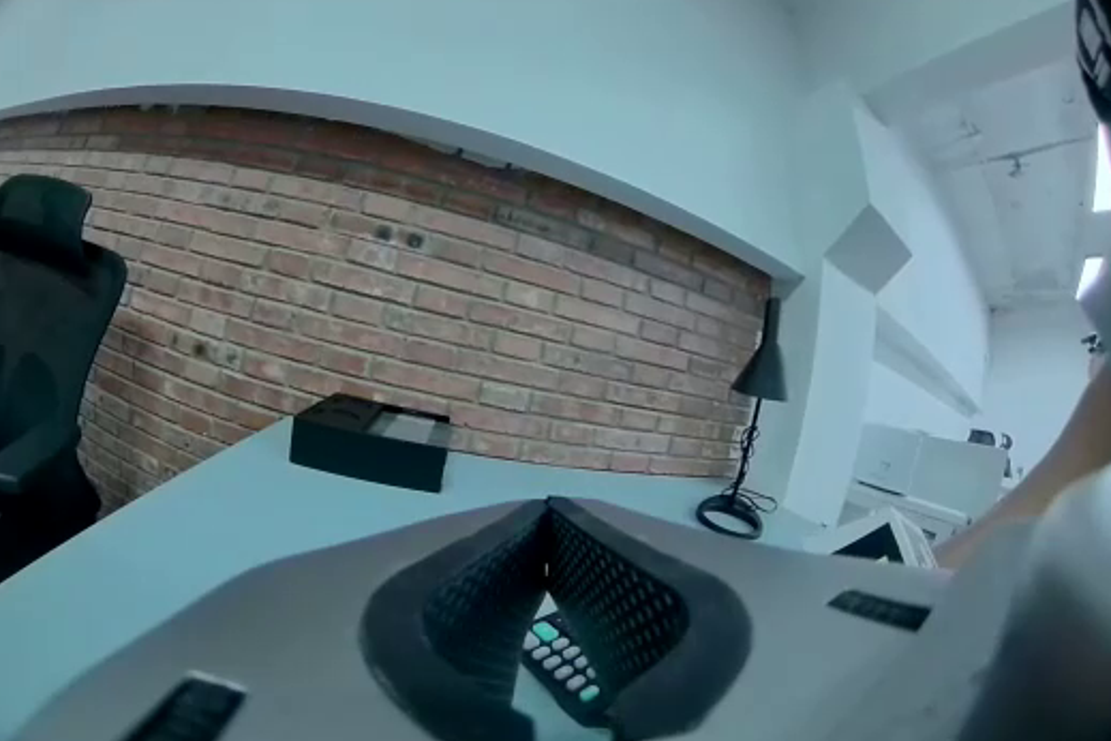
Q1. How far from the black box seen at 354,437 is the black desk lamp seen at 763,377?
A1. about 0.728 meters

